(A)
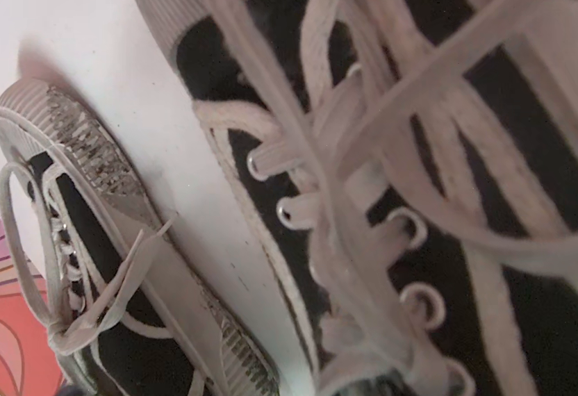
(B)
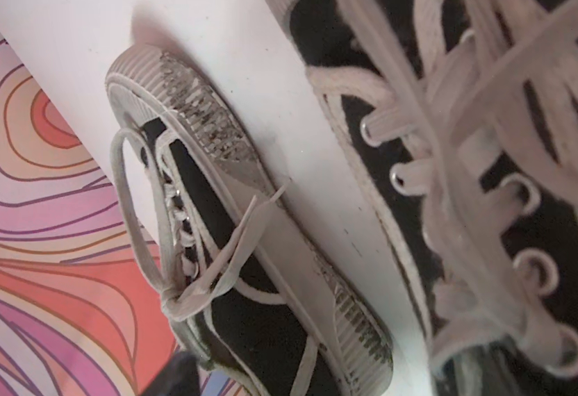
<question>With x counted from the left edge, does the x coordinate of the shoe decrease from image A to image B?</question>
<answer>No.</answer>
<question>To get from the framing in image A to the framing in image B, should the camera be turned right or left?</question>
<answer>Left.</answer>
